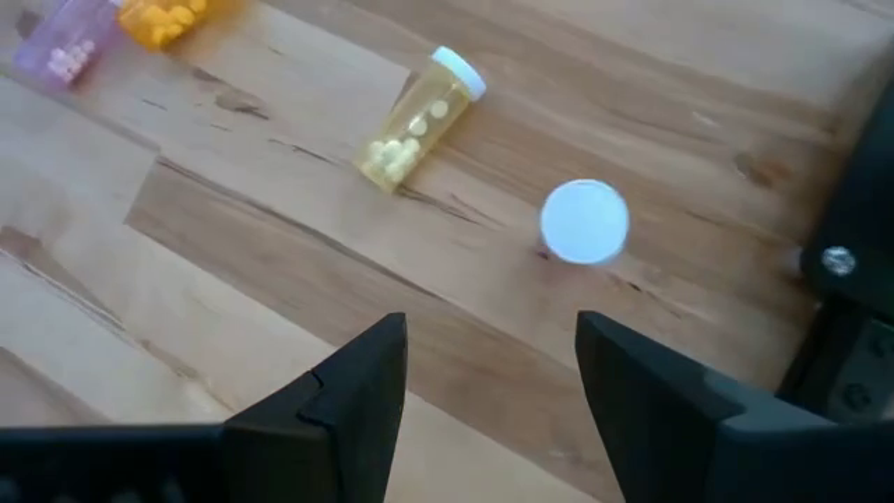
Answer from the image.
Query: Suppose the pink bottle @ [73, 35] were carried across to the other side of the gripper. Would the gripper then be to the right of it, as the camera sees it?
a: yes b: no
Result: b: no
Query: With the origin at the pink bottle @ [73, 35] and x increasing to the right in the image, is the white cap @ [584, 217]'s x coordinate positive or negative?
a: negative b: positive
Result: b: positive
Query: Suppose a bug flipped the camera feed horizontally. Would the white cap @ [584, 217] then show up to the right or left of the white-capped amber pill bottle @ [449, 85]?
a: right b: left
Result: b: left
Query: If the pink bottle @ [73, 35] gets picked up only if it is not farther from the camera than the white cap @ [584, 217], does the pink bottle @ [73, 35] get picked up?
a: no b: yes
Result: a: no
